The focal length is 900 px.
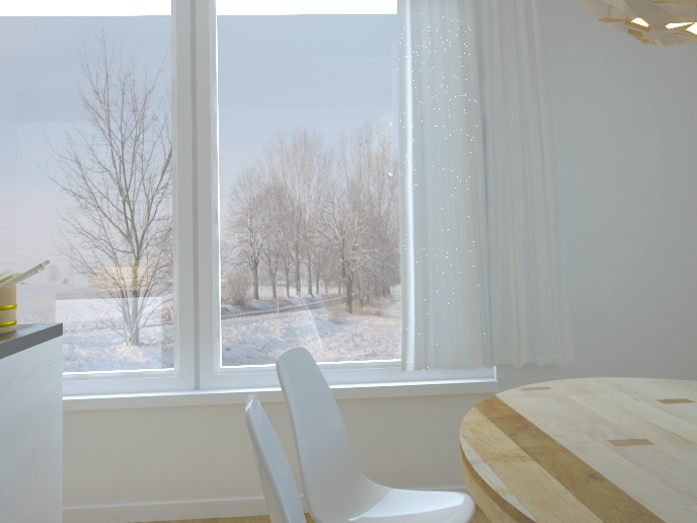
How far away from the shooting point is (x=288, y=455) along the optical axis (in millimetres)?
4137

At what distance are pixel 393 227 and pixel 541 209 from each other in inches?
27.3

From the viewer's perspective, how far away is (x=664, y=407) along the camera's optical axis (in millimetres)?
2423

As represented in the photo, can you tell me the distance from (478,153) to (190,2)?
60.5 inches

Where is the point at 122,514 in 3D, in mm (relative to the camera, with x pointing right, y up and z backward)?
(-987, -1094, -4087)

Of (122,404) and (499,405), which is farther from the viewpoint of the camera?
(122,404)

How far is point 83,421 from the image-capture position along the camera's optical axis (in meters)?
4.08

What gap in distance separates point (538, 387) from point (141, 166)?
222 centimetres

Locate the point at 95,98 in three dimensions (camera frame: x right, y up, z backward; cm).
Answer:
(-118, 76, -415)

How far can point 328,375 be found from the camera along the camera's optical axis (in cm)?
420

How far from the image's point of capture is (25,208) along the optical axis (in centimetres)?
414

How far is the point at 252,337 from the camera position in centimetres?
421

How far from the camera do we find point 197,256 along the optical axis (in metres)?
4.21

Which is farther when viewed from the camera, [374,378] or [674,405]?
[374,378]

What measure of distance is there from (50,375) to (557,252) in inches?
90.1

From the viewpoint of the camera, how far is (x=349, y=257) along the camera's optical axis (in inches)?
167

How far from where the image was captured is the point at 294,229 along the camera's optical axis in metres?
4.21

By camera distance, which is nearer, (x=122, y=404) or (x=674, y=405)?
(x=674, y=405)

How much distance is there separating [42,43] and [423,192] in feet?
6.25

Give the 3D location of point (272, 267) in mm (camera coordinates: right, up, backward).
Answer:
(-355, -23, -4208)

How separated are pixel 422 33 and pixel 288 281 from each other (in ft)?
4.30
